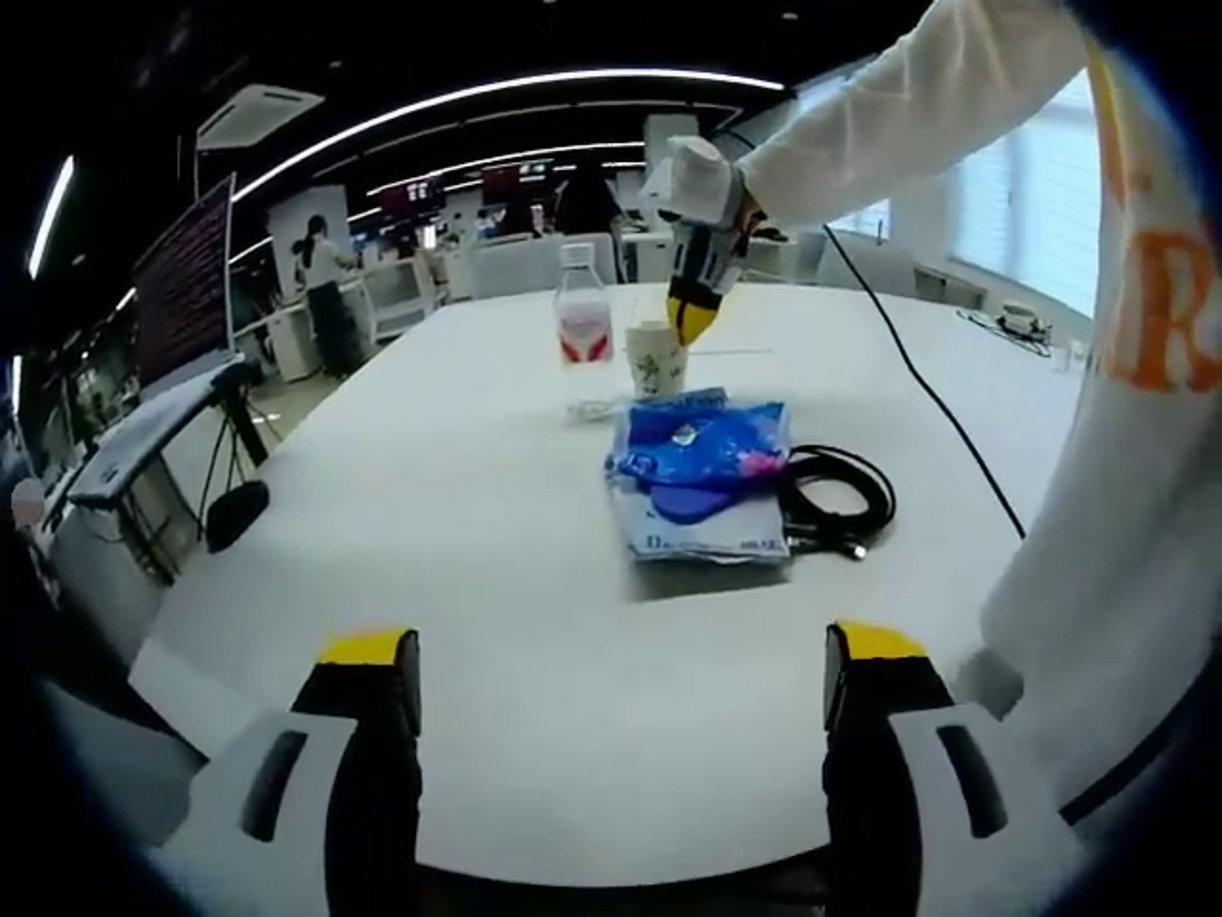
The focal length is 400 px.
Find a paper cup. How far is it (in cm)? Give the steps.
Pixel: (655, 354)
Opposite edges: (629, 359), (686, 359)
Span in the image = 686 - 629 = 57 px
Real span ≈ 5.9 cm
Depth = focal length × real span / span in the image = 400 × 5.9 / 57 = 41.4 cm
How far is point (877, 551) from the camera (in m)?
0.243
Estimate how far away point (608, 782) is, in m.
0.140
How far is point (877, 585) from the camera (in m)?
0.218
